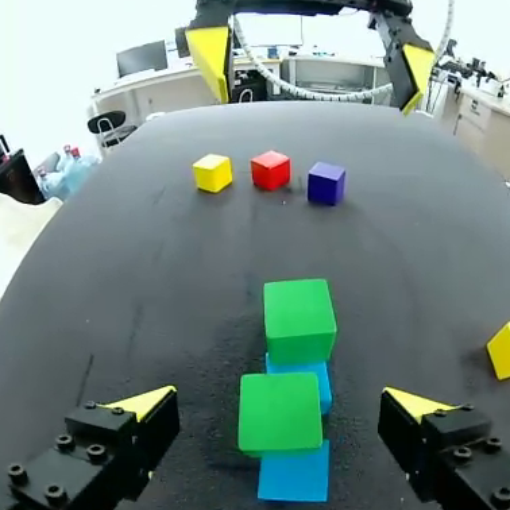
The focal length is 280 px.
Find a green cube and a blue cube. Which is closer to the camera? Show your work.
Green cube: at (298, 309), depth ≈ 12.9 cm
Blue cube: at (289, 478), depth ≈ 10.6 cm
Depths: 10.6 < 12.9
Closer to the camera: blue cube
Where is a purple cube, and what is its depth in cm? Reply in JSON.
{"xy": [325, 186], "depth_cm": 26.3}
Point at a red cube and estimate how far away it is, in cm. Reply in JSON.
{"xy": [271, 166], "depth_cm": 27.4}
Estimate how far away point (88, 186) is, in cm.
34.8
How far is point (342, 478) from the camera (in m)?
0.129
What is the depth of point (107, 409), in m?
0.072
